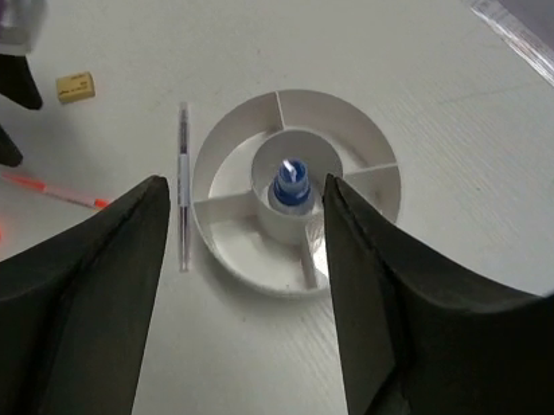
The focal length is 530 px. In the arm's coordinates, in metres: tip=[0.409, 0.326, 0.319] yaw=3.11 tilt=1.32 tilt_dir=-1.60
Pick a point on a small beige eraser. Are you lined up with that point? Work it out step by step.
Small beige eraser: pixel (77, 86)
Spot straight below the gripper: (266, 310)
Error right in the image ≈ -0.180 m
Error up in the image ≈ 0.196 m
Image right, in the arm's axes = (cos(yaw), sin(yaw)) = (cos(3.11), sin(3.11)) = (-1.000, 0.032)
Image up, in the arm's axes = (-sin(yaw), cos(yaw)) = (-0.032, -1.000)
Move = error right × image right + error up × image up = -0.180 × (-1.000, 0.032) + 0.196 × (-0.032, -1.000) = (0.174, -0.202) m
New position = tip + move = (0.409, 0.326) + (0.174, -0.202) = (0.583, 0.124) m
Length of the move = √(0.174² + (-0.202)²) = 0.267 m
Lined up (within 0.02 m)? 0.267 ≥ 0.02, so no
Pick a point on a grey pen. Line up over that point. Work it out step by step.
Grey pen: pixel (184, 110)
Spot straight below the gripper: (266, 310)
Error right in the image ≈ -0.079 m
Error up in the image ≈ 0.178 m
Image right, in the arm's axes = (cos(yaw), sin(yaw)) = (cos(3.11), sin(3.11)) = (-1.000, 0.032)
Image up, in the arm's axes = (-sin(yaw), cos(yaw)) = (-0.032, -1.000)
Move = error right × image right + error up × image up = -0.079 × (-1.000, 0.032) + 0.178 × (-0.032, -1.000) = (0.073, -0.181) m
New position = tip + move = (0.409, 0.326) + (0.073, -0.181) = (0.482, 0.145) m
Length of the move = √(0.073² + (-0.181)²) = 0.195 m
Lined up already (within 0.02 m)? 0.195 ≥ 0.02, so no
